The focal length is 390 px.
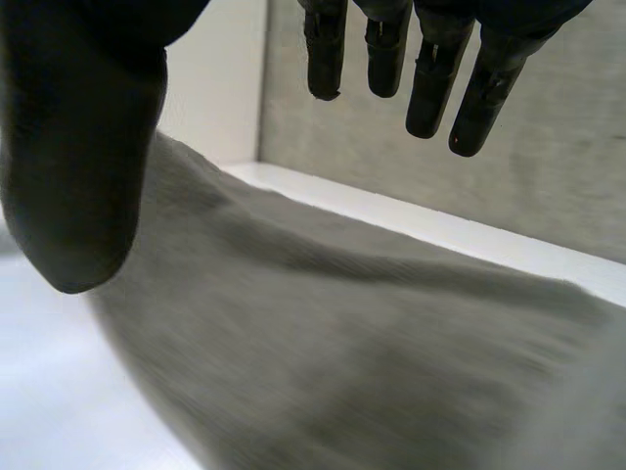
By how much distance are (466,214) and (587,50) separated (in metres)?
0.286

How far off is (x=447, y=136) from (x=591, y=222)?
0.837 ft

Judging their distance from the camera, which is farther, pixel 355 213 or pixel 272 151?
pixel 272 151

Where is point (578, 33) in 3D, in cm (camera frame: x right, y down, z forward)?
(37.2, -27.4, 52.8)

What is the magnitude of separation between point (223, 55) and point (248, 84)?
90 millimetres

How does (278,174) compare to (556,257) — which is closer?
(556,257)

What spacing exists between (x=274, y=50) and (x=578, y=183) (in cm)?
67.2

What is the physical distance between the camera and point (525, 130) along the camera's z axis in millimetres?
590

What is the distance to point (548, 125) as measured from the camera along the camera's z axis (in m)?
0.570

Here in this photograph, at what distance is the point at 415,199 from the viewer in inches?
28.72

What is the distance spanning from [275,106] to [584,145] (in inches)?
24.65

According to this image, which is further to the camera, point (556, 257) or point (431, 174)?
point (431, 174)

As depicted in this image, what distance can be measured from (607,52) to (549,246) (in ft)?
0.901

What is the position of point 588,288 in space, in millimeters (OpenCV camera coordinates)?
(341, 69, 466)

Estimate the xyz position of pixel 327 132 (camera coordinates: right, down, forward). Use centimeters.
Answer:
(3.8, -21.4, 83.3)

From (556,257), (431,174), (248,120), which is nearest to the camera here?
(556,257)

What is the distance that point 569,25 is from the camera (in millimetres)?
532

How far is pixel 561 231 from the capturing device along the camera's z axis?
583mm

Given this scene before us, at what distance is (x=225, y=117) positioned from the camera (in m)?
0.865

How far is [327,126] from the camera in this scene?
2.724 feet

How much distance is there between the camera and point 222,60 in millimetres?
817

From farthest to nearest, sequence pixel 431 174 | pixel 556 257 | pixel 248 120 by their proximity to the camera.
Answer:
pixel 248 120, pixel 431 174, pixel 556 257

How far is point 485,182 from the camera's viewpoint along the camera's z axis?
2.110 ft
